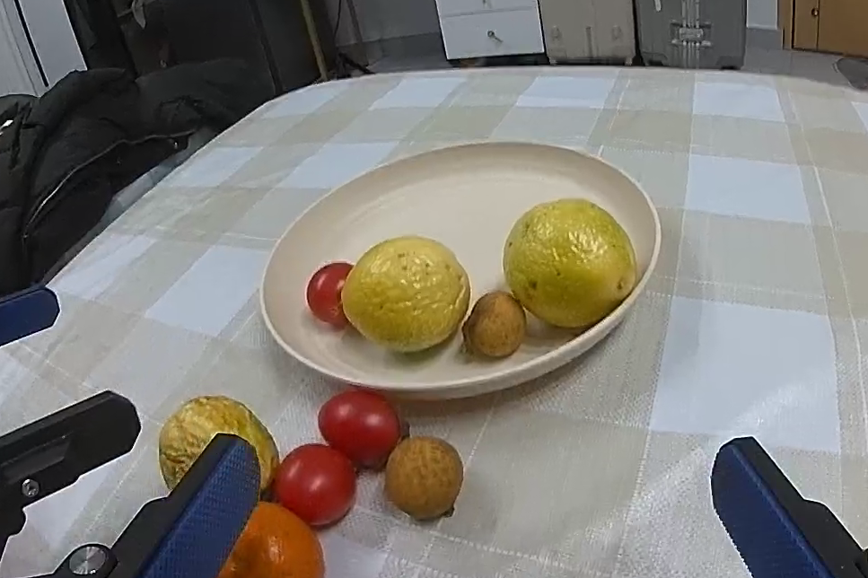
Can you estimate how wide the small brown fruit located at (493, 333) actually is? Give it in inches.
1.0 in
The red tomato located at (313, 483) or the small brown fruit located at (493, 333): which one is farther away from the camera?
The small brown fruit
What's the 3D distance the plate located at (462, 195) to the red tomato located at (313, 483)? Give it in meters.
0.217 m
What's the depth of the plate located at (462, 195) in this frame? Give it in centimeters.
34.6 cm
